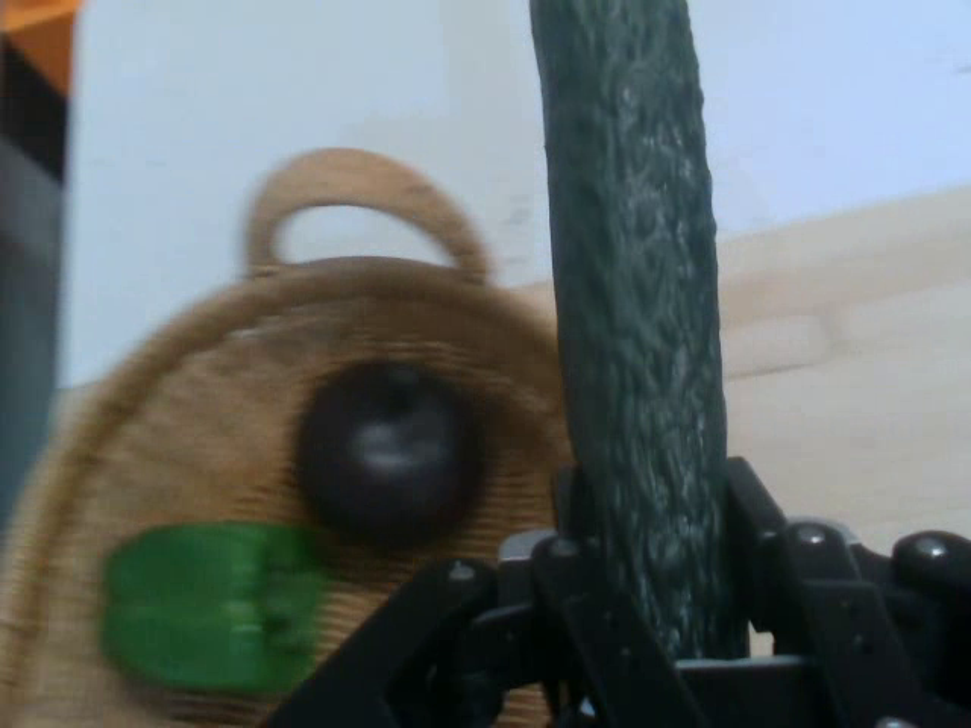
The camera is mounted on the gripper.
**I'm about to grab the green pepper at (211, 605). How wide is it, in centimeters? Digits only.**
8.3

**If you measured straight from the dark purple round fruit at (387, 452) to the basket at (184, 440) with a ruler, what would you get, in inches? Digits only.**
3.7

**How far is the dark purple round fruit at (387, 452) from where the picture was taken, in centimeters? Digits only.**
34.8

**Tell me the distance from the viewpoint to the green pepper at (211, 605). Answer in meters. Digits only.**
0.344

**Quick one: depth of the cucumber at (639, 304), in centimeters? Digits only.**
15.8

